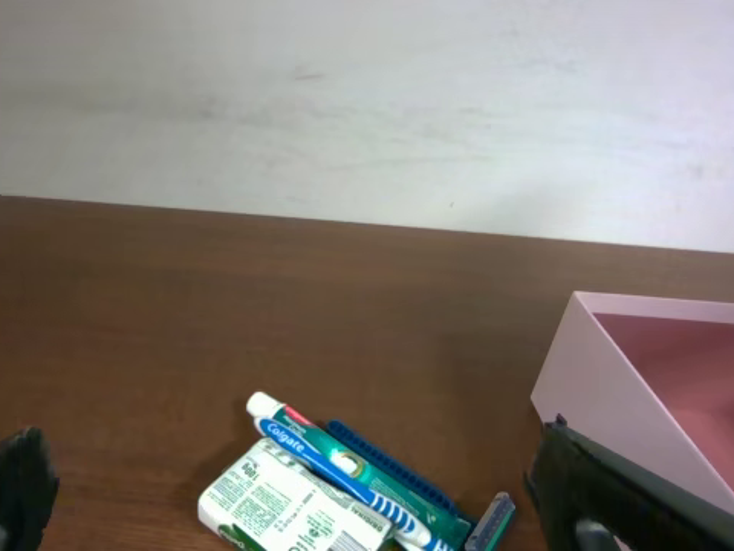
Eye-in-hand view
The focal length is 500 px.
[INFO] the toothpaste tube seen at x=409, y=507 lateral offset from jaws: right by 6.0 centimeters
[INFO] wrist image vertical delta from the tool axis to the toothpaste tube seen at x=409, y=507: down by 15.3 centimeters
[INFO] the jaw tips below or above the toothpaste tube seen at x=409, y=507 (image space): above
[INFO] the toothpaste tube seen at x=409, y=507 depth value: 26.2 centimeters
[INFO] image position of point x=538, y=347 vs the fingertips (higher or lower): higher
